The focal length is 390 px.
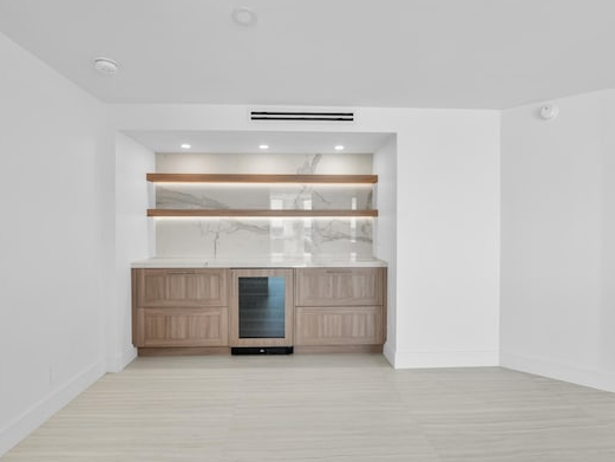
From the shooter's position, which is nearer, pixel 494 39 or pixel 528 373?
pixel 494 39

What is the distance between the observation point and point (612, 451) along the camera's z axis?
2234 mm

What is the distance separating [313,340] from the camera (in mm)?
3825

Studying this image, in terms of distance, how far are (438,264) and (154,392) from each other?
260 centimetres

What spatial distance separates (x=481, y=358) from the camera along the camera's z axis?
354cm

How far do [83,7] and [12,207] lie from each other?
3.94 feet

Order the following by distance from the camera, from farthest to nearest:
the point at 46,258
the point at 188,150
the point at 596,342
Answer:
1. the point at 188,150
2. the point at 596,342
3. the point at 46,258

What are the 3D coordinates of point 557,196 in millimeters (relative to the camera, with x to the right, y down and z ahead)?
(2082, -286, 3232)

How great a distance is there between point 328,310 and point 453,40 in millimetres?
2535

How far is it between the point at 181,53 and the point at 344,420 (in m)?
2.61

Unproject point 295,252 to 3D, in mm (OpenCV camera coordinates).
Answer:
(-137, 244, 4466)

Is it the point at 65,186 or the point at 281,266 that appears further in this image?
the point at 281,266

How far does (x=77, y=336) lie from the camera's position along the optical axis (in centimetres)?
296

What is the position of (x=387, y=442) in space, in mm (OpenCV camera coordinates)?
(477, 1255, 2314)

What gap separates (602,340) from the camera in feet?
10.1

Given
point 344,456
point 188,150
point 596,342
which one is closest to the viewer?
point 344,456

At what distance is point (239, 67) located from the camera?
2.64m

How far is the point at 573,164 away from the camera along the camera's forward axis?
317 centimetres

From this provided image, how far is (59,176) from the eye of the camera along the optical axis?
9.01ft

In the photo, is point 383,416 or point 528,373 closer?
point 383,416

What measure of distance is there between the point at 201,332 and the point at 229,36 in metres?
2.67

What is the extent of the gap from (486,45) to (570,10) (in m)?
0.44

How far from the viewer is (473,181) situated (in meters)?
3.52
